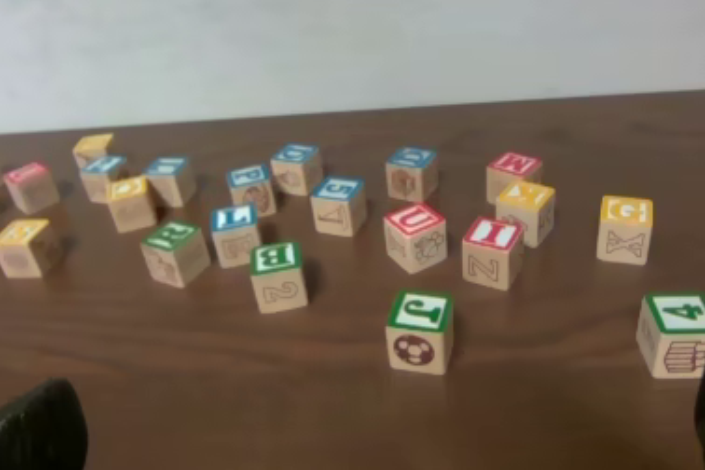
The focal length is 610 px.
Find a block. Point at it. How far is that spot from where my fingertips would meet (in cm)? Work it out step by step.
Where the fingertips would meet: at (372, 424), depth ≈ 9.5 cm
Block: at (681, 327), depth ≈ 28.7 cm
Ahead = object depth - fingertip depth = 28.7 - 9.5 = 19.2 cm
Right of the fingertips ≈ 14.7 cm
Down from the fingertips ≈ 2.5 cm
Distance = √(ahead² + right² + down²) = √(19.2² + 14.7² + 2.5²) = 24.3 cm
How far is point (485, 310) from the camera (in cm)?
35.4
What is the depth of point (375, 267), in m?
0.398
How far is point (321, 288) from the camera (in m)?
0.386
